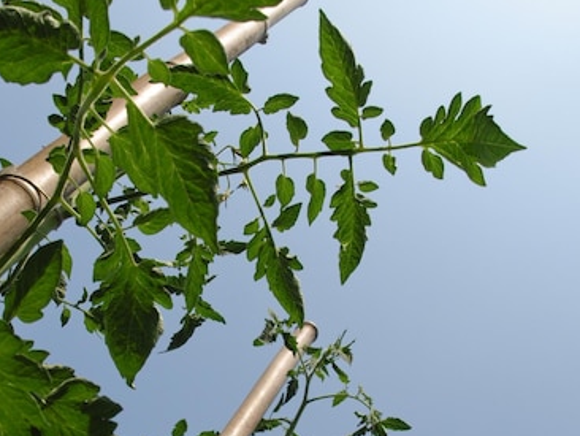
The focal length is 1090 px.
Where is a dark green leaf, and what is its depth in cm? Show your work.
Location: (129, 306)
Opposite edges: (124, 240), (133, 379)
Size in the image = √((133 − 124)² + (379 − 240)²) = 139 px
Real size ≈ 7.1 cm
Distance = focal length × real size ÷ size in the image = 1090 × 7.1 ÷ 139 = 55.7 cm
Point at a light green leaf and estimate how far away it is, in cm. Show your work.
Location: (171, 168)
Opposite edges: (129, 107), (216, 249)
Size in the image = √((216 − 129)² + (249 − 107)²) = 167 px
Real size ≈ 7.0 cm
Distance = focal length × real size ÷ size in the image = 1090 × 7.0 ÷ 167 = 45.7 cm
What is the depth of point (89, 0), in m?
0.44
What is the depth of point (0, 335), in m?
0.41
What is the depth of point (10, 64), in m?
0.44
